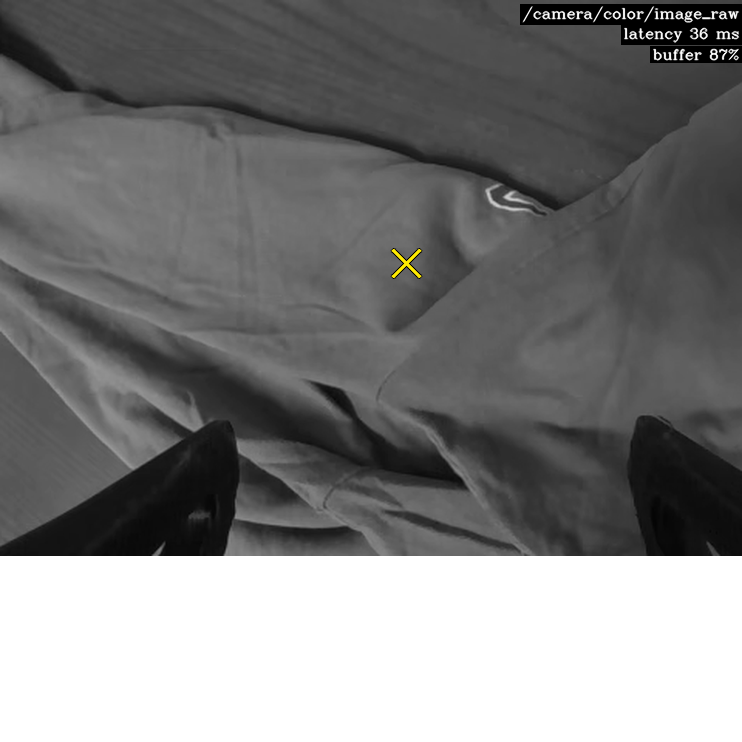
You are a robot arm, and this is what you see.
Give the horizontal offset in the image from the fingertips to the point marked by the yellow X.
About 0.5 inches to the left.

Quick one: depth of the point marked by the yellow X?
That's 9.3 inches.

